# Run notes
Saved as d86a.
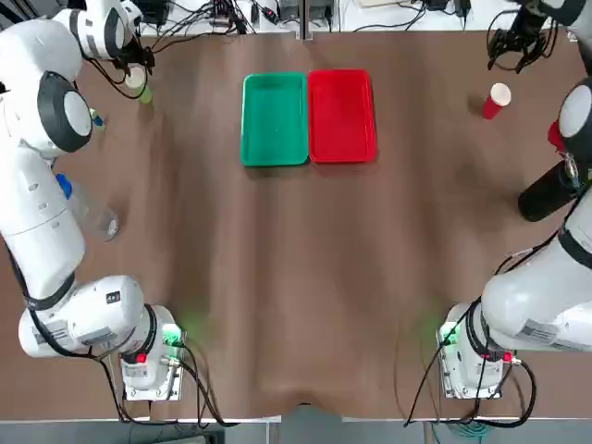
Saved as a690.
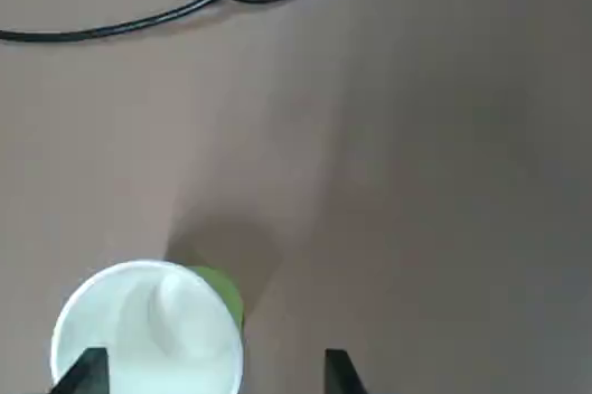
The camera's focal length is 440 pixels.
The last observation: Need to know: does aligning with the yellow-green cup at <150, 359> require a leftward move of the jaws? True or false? true
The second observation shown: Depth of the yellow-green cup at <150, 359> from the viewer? about 22.2 centimetres
